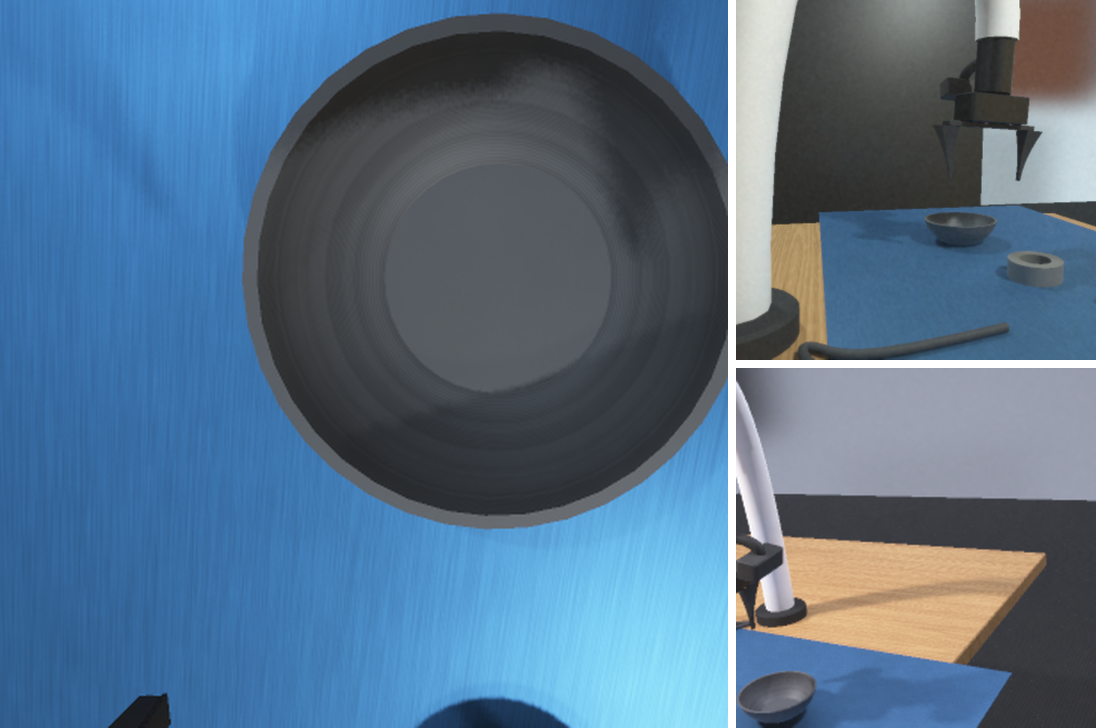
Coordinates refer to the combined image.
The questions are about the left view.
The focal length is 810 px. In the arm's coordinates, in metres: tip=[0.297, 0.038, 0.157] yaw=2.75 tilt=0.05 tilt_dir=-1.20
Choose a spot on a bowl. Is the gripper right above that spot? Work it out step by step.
Bowl: pixel (495, 271)
Where the gripper would land: (508, 504)
Offset right in the picture ≈ -0.004 m
Offset up in the picture ≈ 0.057 m
Picture right, in the arm's axes = (cos(yaw), sin(yaw)) = (cos(2.75), sin(2.75)) = (-0.924, 0.382)
Picture up, in the arm's axes = (-sin(yaw), cos(yaw)) = (-0.382, -0.924)
Move = offset right * picture right + offset up * picture up = -0.004 * (-0.924, 0.382) + 0.057 * (-0.382, -0.924) = (-0.018, -0.054) m
New position = tip + move = (0.297, 0.038) + (-0.018, -0.054) = (0.279, -0.016) m
Distance to move = sqrt((-0.018)^2 + (-0.054)^2) = 0.057 m
Lined up (within 0.02 m)? 0.057 >= 0.02, so no
